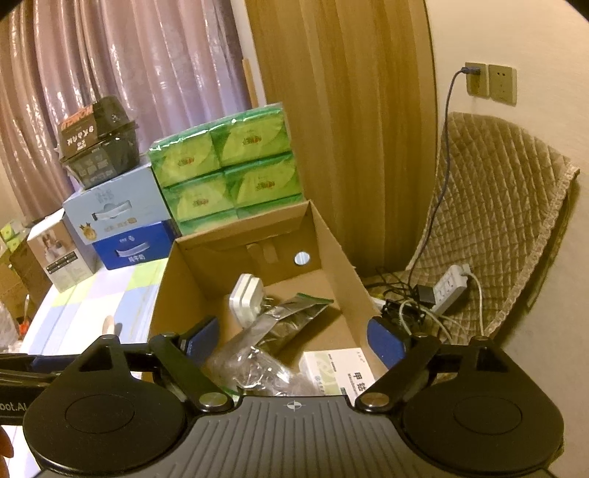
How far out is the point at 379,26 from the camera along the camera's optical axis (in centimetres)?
51.0

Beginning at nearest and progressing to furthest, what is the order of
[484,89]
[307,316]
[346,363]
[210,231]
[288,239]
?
[346,363] < [307,316] < [210,231] < [288,239] < [484,89]

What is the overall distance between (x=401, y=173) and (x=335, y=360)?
0.684 m

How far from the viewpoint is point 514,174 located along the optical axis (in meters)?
0.416

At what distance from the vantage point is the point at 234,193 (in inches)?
19.72

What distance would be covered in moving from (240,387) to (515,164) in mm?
621

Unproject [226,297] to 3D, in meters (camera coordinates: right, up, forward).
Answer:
(-0.112, -0.072, 0.452)

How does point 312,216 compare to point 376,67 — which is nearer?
point 312,216

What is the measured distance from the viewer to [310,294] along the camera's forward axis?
1.395ft

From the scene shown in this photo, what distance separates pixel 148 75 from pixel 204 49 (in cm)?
34.0

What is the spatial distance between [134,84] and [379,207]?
1.400 metres

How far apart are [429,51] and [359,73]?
0.808 ft

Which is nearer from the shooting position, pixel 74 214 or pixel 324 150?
pixel 74 214

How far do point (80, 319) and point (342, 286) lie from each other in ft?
1.841

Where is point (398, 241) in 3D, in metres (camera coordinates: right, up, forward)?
(0.375, 0.046, 0.936)

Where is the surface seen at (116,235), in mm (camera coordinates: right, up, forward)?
(-408, 45, 541)

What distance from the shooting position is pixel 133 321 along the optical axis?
445mm

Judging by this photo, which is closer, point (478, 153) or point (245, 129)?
point (245, 129)

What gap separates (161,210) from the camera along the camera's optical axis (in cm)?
52.2

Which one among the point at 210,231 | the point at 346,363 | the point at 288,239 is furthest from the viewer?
the point at 288,239

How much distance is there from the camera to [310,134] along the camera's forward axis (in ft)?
2.199

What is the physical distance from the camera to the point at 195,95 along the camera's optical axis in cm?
122.3

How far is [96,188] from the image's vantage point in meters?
0.468
